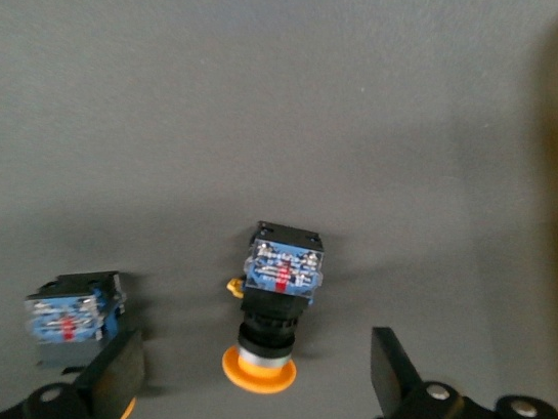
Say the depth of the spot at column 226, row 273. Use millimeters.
approximately 216 mm

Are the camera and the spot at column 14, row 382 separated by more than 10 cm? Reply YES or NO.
YES

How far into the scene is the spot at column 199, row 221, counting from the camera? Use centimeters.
approximately 21 cm

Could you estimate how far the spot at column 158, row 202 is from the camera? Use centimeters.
approximately 21 cm

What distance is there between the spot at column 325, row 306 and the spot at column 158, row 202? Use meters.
approximately 0.11 m

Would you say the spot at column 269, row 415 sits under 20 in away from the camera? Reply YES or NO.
YES

